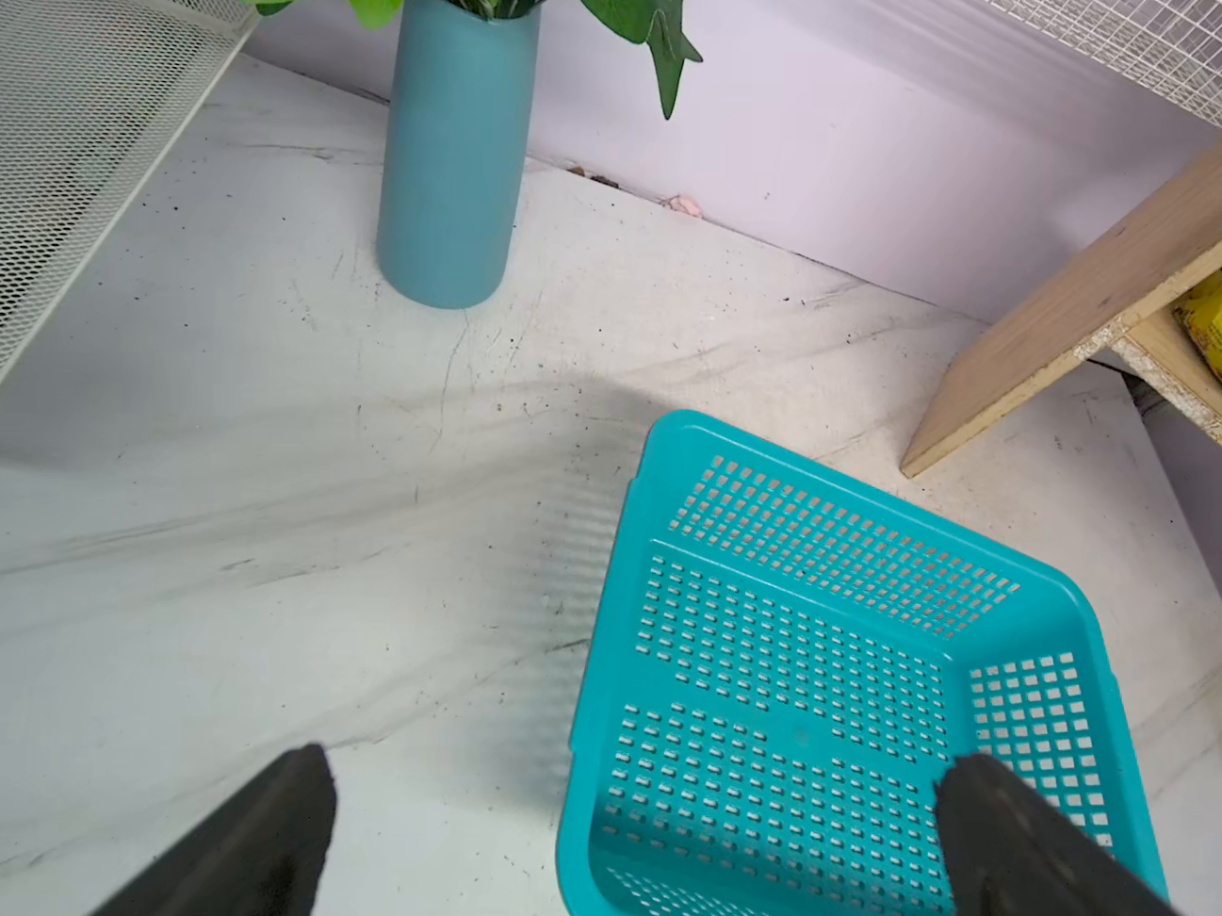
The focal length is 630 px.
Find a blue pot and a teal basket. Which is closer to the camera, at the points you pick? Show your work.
Blue pot: at (463, 92), depth ≈ 35.8 cm
Teal basket: at (826, 642), depth ≈ 48.0 cm
Compare the depths: 35.8 < 48.0
Closer: blue pot
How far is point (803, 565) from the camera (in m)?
0.474
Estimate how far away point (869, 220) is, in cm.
67.4
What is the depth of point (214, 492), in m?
0.375
